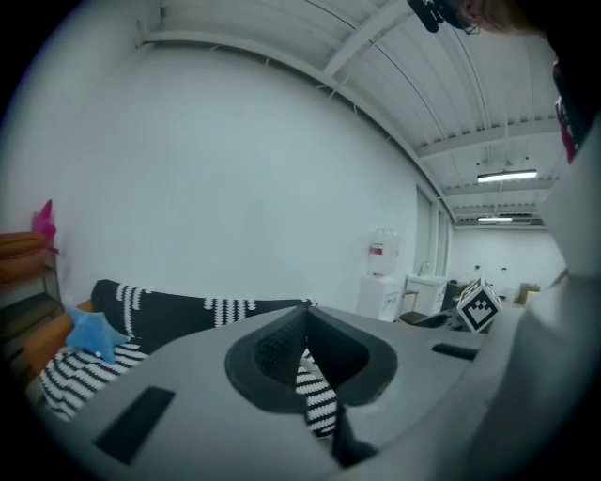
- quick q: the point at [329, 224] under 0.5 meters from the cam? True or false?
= false
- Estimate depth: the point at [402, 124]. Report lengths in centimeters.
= 138.5
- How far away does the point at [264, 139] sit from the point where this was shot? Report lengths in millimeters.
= 856
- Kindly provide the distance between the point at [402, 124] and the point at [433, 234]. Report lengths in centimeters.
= 269.5
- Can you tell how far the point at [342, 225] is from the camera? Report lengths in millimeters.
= 1176
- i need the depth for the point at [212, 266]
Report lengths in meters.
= 0.744
